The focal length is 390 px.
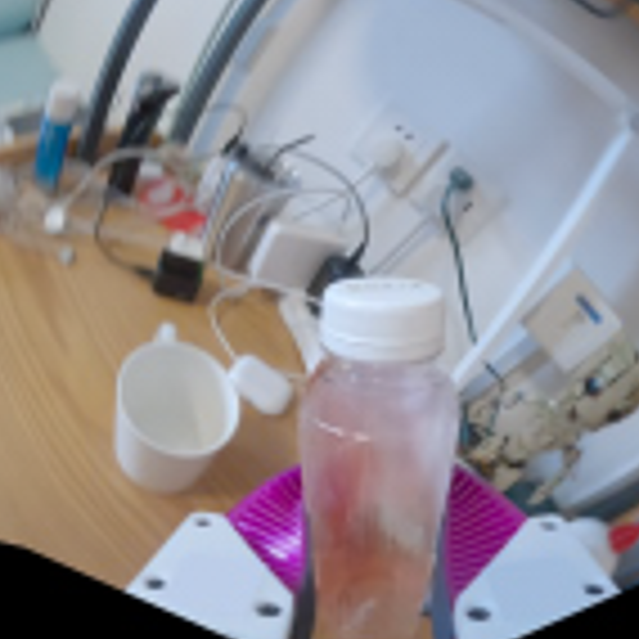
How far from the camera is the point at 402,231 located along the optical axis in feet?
1.453

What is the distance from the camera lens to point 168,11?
1.302ft

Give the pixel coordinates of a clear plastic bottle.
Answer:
[375,470]

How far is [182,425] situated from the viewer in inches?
11.04

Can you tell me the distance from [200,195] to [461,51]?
1.154 ft

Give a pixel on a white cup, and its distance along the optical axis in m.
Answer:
(173, 402), 0.266 m

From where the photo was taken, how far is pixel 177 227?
432mm

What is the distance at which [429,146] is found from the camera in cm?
38.9

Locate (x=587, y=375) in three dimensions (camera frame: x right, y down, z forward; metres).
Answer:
(0.217, 0.049, 0.267)

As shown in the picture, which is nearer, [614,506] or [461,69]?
[461,69]

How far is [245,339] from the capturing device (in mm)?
392

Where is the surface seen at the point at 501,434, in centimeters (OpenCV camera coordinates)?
(17.7, 11.6, 35.0)

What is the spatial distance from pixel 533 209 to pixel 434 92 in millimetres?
169

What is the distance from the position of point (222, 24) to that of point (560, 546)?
60.3 centimetres

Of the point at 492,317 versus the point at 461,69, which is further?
the point at 492,317

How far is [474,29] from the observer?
0.314 m

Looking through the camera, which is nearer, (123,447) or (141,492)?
(123,447)

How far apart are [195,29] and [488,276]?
54.3 cm

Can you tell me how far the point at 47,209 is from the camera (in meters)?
0.329
